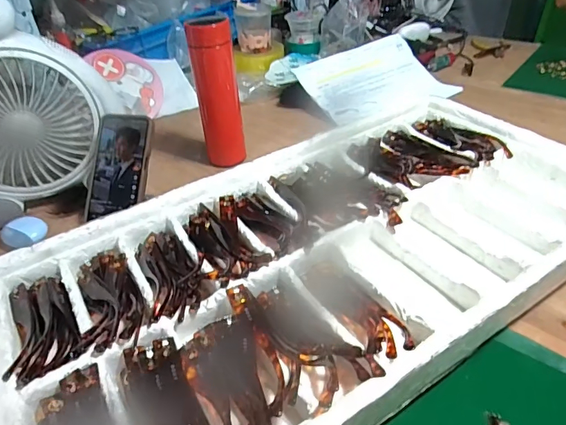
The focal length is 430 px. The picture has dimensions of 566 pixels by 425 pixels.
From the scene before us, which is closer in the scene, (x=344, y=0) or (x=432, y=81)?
(x=432, y=81)

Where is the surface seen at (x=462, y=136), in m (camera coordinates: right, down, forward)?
(0.275, -0.116, 0.667)

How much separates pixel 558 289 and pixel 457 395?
184mm

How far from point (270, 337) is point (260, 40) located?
2.597 ft

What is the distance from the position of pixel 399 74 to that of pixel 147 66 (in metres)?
0.53

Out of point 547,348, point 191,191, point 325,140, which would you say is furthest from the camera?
point 325,140

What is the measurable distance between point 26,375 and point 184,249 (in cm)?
20.1

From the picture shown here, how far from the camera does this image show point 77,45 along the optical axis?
87.1 centimetres

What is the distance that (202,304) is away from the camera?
43.3 cm

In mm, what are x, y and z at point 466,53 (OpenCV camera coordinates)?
(443, -384, 1051)

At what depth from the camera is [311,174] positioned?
60.4cm

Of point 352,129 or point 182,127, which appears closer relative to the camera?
point 352,129

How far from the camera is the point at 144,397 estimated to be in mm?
360

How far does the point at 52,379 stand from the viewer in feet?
1.22

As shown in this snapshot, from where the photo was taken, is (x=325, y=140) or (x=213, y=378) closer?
(x=213, y=378)

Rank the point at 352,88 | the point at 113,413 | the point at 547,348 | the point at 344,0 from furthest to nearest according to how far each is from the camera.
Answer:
the point at 344,0
the point at 352,88
the point at 547,348
the point at 113,413

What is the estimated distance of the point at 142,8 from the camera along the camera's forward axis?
970mm

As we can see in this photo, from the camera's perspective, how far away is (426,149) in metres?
0.65

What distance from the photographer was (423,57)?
40.15 inches

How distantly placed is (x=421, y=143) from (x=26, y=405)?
598mm

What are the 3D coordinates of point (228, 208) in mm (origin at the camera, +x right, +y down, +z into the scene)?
(-70, -5, 554)

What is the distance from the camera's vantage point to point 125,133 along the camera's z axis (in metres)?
0.59

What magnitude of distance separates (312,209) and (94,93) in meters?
0.36
